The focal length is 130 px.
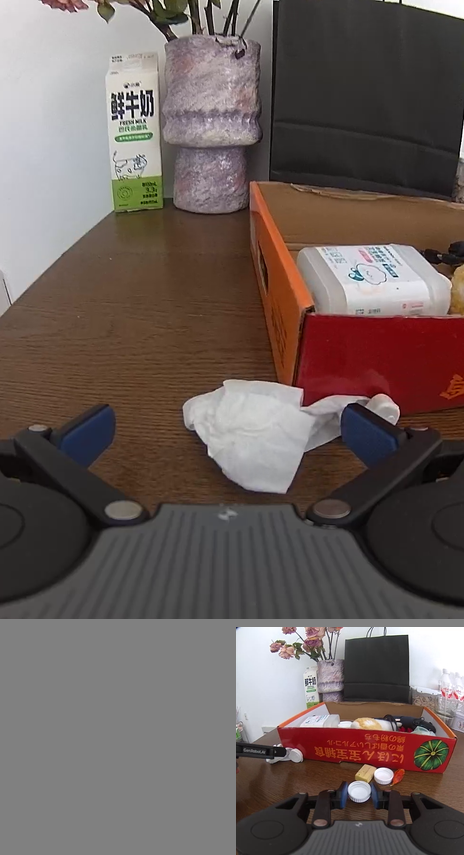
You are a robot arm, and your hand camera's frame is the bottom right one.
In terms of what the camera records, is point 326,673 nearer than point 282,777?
No

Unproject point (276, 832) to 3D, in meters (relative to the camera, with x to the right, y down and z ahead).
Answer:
(-0.034, 0.039, 0.040)

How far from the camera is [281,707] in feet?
2.84

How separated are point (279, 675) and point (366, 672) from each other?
0.67 meters

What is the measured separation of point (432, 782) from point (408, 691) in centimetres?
34.4

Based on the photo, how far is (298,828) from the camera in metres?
0.05

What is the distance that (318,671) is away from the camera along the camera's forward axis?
50.7 cm

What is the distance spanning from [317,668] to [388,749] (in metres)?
0.56

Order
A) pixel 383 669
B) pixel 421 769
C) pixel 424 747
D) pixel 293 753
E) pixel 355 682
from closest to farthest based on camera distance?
pixel 424 747 < pixel 421 769 < pixel 293 753 < pixel 383 669 < pixel 355 682

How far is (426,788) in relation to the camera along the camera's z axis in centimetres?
16.4

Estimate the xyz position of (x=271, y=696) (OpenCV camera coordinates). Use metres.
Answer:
(-0.629, -0.365, 0.864)

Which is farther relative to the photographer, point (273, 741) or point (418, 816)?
point (273, 741)

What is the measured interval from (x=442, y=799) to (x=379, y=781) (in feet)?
0.34

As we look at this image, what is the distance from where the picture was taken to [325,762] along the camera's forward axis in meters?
0.24

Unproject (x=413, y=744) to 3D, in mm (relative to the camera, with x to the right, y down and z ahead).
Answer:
(94, 4, 177)

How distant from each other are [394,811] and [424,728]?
188mm

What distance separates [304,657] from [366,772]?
0.76m

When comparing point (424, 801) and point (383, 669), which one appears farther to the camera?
point (383, 669)

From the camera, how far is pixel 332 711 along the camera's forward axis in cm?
44.4

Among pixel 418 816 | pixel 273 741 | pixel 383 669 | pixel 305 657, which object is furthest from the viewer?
pixel 305 657

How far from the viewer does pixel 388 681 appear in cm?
42.8

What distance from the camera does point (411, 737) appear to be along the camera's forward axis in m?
0.17

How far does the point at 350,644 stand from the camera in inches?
16.62
